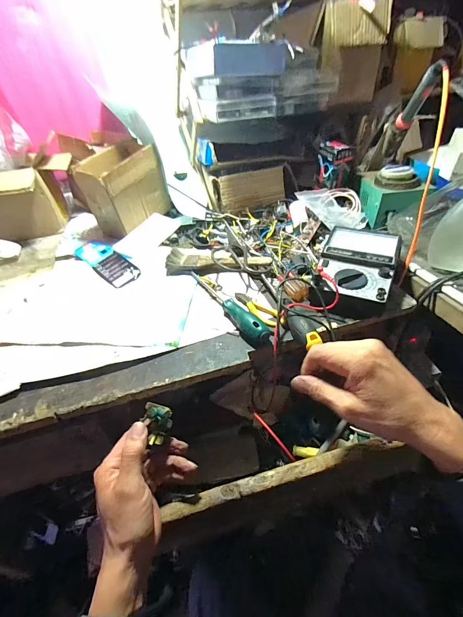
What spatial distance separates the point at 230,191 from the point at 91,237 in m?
0.327

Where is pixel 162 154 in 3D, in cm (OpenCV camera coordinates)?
(-18.9, -42.0, 84.4)

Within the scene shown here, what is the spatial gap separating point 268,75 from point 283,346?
462 mm

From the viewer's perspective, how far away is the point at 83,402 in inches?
15.06

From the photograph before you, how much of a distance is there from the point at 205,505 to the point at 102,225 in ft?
1.852

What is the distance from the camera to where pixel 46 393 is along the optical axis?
15.55 inches

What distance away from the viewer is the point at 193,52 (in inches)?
24.00

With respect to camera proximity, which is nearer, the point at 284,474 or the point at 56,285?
the point at 284,474

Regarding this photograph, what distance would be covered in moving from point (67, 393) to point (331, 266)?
0.413 meters

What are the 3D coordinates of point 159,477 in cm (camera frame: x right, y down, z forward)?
(-8.4, 19.9, 36.2)

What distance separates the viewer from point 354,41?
0.565 metres

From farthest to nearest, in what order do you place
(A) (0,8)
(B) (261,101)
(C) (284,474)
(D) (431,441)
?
(A) (0,8)
(B) (261,101)
(C) (284,474)
(D) (431,441)

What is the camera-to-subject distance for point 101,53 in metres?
0.699

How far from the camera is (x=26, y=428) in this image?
0.374 meters

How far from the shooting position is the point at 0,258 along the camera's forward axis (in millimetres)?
645

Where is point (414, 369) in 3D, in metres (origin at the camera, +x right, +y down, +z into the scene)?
(0.336, 0.112, 0.569)

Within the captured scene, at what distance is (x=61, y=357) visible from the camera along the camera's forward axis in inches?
17.00

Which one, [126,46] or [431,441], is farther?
[126,46]

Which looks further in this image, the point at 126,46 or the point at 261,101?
the point at 126,46

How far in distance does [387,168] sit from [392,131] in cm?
6.7

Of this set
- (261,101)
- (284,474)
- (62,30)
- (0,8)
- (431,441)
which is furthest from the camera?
(62,30)

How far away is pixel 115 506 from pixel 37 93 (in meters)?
0.853

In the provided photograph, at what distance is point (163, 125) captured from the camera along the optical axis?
0.811m
